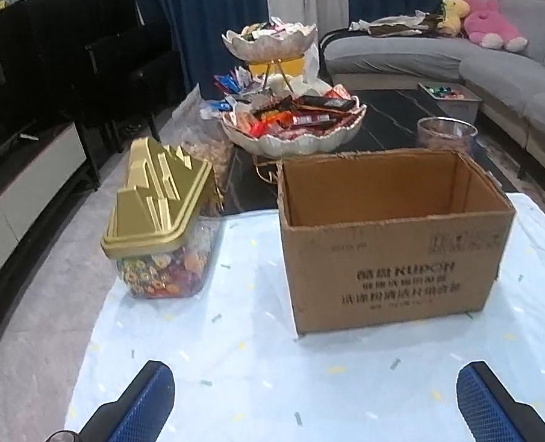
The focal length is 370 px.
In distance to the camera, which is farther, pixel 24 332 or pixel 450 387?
pixel 24 332

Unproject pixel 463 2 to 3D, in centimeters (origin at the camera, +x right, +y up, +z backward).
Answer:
(130.4, 164.2, -208.6)

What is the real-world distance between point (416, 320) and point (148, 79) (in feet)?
6.799

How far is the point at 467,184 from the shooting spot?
415 millimetres

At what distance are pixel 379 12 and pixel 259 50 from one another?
7.501 ft

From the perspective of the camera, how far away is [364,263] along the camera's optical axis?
1.129 feet

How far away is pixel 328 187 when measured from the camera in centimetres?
46.2

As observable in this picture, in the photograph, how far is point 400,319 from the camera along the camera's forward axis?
0.394 meters

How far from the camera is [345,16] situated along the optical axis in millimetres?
2461

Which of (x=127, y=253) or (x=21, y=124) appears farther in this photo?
(x=21, y=124)

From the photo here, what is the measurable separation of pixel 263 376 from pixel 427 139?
0.409 m

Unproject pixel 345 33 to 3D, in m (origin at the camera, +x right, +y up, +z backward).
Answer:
(0.442, 1.237, -2.171)

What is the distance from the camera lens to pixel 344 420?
317 millimetres

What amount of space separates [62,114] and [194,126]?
4.491 ft

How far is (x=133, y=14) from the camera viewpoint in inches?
97.42

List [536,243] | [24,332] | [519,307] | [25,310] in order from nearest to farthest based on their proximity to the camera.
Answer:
[519,307] → [536,243] → [24,332] → [25,310]

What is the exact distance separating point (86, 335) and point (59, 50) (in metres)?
1.565

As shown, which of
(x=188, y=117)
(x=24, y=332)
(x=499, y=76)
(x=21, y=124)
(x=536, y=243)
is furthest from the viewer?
(x=21, y=124)

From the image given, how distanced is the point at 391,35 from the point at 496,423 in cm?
234.5

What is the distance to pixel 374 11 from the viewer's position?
7.870 feet

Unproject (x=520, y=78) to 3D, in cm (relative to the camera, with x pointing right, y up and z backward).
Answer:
(107.9, 68.4, -130.4)

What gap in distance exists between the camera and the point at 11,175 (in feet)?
3.977
